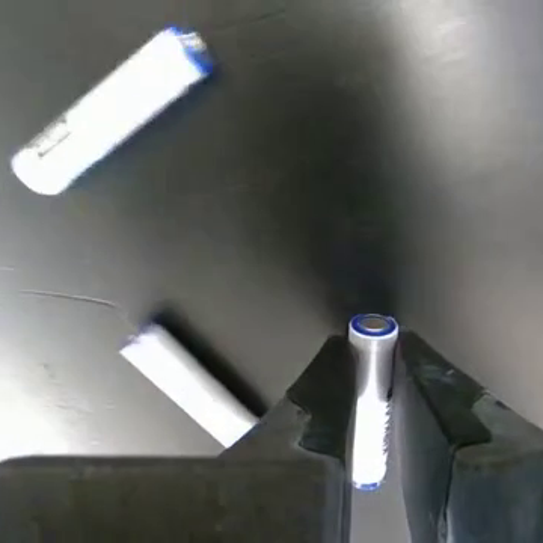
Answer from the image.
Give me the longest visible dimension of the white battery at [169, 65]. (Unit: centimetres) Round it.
5 centimetres
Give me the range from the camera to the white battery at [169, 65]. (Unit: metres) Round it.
0.10 metres
